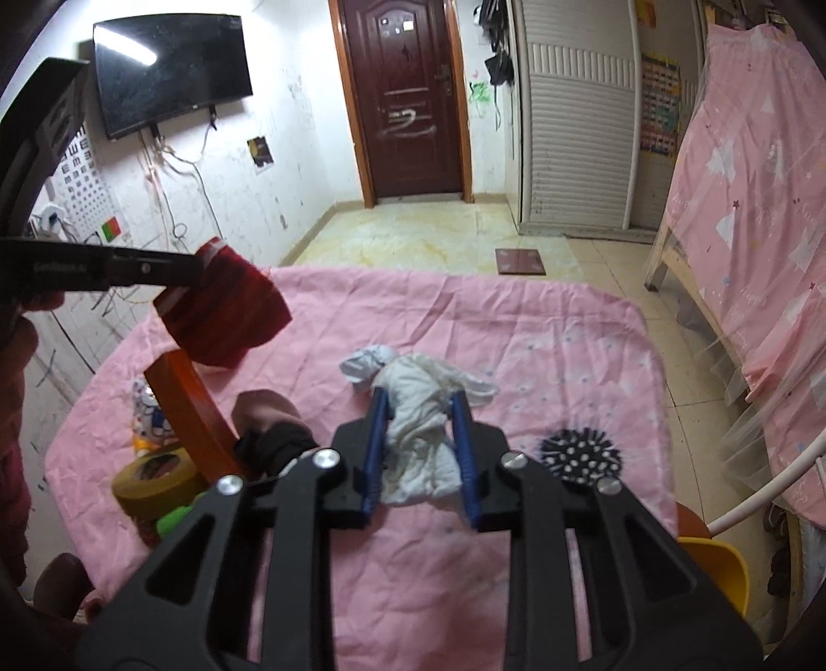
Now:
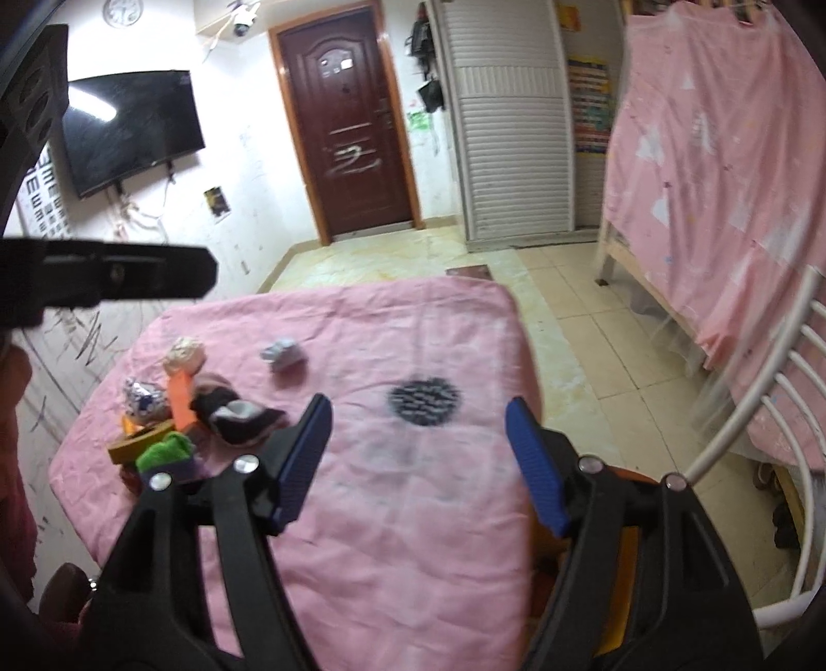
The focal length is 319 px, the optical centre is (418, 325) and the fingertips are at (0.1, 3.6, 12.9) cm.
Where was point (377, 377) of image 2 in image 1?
[518, 421]
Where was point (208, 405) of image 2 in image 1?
[267, 450]
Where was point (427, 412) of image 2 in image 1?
[588, 479]
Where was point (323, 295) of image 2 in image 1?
[420, 283]
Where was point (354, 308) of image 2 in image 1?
[467, 309]
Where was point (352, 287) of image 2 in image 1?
[456, 276]
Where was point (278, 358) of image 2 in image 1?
[369, 376]
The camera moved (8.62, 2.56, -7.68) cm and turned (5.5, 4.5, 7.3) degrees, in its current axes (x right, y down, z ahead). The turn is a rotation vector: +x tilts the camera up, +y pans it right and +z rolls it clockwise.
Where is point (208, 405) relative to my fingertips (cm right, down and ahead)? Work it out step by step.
Match in image 1: (267, 450)
Lens distortion: noticeable, but triangulation still works here
Without the rotation = (267, 450) rotated by (-5.5, -4.5, -7.3) degrees = (248, 515)
Disparity in y = 515 - 405 = 110 px
Pixels from centre = 515 - 325 = 190 px
Depth = (focal length × move down - pixels from centre × move ahead) / disparity = (319 × 2.56 - 190 × (-7.68)) / 110 = (816.64 - (-1459.2)) / 110 = 2275.84 / 110 = 20.7 cm
Right of the camera ≈ -16.6 cm
Down from the camera ≈ 6.3 cm
Offset = (right, down, depth) - fingertips = (-16.6, 6.3, 20.7) - (0.1, 3.6, 12.9) = (-16.7, 2.7, 7.8) cm
Would the fingertips close on that exact spot? no
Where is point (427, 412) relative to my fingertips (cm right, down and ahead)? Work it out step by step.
Match in image 1: (588, 479)
Lens distortion: too large to triangulate
Depth by eye ≈ 21.9 cm
Right of the camera ≈ 0.7 cm
Down from the camera ≈ 6.1 cm
Offset = (right, down, depth) - fingertips = (0.7, 6.1, 21.9) - (0.1, 3.6, 12.9) = (0.6, 2.5, 9.0) cm
Would the fingertips close on that exact spot? no
